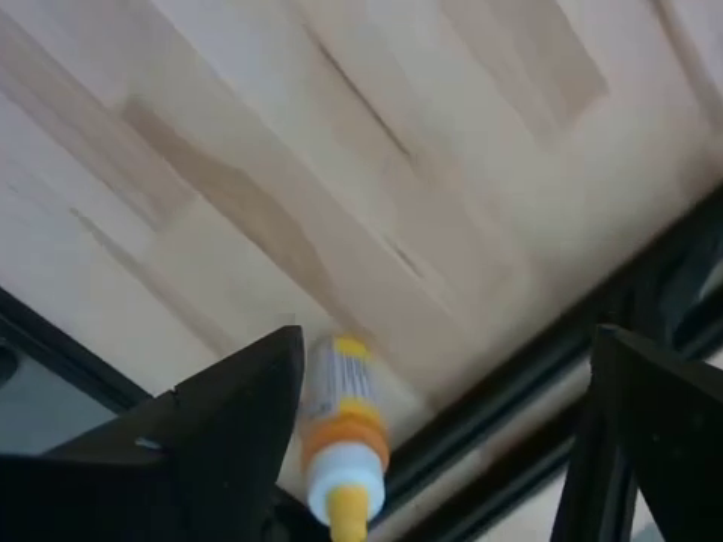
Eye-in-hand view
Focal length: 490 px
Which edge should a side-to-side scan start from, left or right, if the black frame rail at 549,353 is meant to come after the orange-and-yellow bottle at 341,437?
left

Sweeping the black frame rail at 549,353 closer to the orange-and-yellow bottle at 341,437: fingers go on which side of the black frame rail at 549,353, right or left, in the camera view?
right

